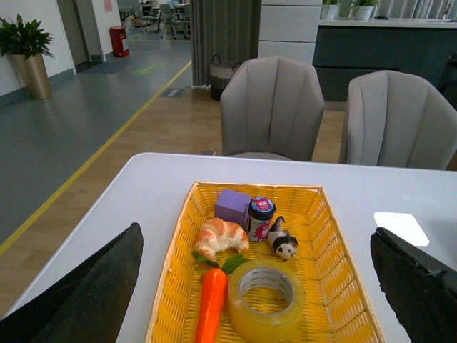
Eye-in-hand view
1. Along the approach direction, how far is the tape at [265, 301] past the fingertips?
~0.210 metres.
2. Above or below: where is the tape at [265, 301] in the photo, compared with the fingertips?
Below.
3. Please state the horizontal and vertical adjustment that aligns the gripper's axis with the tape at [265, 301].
0.051 metres to the right, 0.324 metres down.
